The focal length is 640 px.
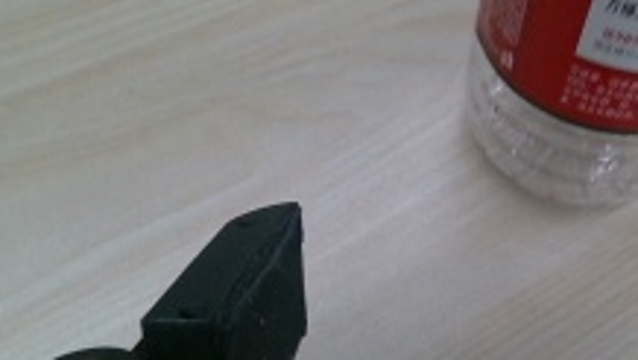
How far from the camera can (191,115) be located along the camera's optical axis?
19.2cm

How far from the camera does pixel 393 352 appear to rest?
14.7cm

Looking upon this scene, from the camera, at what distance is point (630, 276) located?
0.491 ft

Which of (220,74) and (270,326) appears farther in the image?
(220,74)

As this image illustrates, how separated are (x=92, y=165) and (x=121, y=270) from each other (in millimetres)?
34

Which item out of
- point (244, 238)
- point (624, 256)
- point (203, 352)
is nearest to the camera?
point (203, 352)

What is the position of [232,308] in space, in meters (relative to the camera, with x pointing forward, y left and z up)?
(0.074, 0.009, -0.015)

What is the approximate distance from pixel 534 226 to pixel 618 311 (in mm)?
31

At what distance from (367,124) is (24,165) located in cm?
9.3

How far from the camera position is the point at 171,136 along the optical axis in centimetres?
18.8

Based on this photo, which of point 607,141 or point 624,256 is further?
point 624,256

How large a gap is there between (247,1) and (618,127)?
131 mm

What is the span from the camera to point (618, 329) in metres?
0.143

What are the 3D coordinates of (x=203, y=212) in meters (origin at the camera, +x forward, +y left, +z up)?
(0.173, 0.029, -0.009)

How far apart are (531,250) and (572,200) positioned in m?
0.017

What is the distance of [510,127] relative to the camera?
0.148 m

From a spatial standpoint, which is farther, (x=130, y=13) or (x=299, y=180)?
(x=130, y=13)

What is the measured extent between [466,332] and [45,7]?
16.8 cm

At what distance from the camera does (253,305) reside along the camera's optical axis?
3.12 inches

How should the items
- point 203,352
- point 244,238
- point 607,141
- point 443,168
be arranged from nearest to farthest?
point 203,352 → point 244,238 → point 607,141 → point 443,168

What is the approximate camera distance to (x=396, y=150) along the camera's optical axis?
0.179 metres

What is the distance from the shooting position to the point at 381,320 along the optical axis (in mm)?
151

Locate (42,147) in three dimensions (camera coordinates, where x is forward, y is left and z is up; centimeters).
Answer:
(19.0, 7.4, 0.8)
